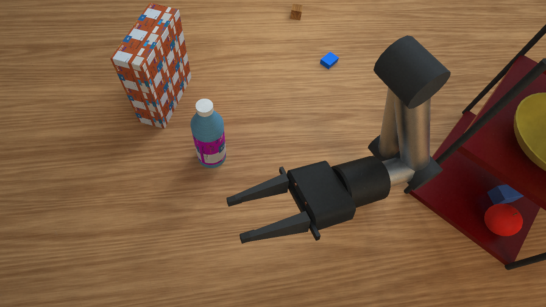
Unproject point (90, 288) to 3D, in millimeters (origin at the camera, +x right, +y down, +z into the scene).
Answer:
(-322, 238, 597)

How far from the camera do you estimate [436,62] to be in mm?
340

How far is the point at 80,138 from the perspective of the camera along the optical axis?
29.14 inches

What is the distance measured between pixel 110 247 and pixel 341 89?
636 millimetres

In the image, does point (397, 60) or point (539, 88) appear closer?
point (397, 60)

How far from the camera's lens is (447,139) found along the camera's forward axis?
2.636 feet

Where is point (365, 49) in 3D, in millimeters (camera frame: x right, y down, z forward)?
(260, -295, 952)

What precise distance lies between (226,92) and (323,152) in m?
0.281

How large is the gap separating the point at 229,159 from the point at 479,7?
3.188 ft

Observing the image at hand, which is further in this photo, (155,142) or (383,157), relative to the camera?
(155,142)

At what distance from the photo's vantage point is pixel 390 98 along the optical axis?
1.334 feet

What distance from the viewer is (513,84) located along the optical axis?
644 mm

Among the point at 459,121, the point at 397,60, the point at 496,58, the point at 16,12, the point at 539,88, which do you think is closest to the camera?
the point at 397,60

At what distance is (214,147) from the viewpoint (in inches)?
25.90

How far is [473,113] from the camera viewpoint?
2.787 feet

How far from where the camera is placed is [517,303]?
0.645 metres

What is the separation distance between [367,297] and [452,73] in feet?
2.166
